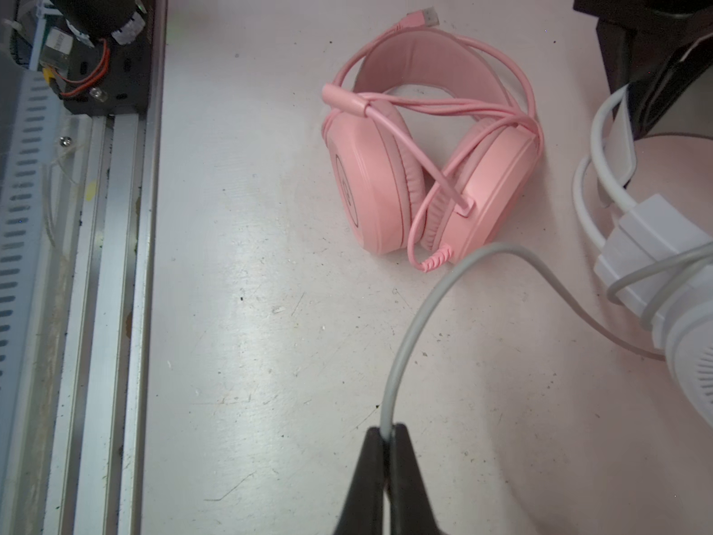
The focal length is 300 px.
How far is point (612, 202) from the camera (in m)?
0.16
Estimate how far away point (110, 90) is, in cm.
29.1
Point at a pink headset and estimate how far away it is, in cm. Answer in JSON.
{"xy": [454, 218], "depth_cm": 19.5}
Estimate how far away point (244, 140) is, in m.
0.29
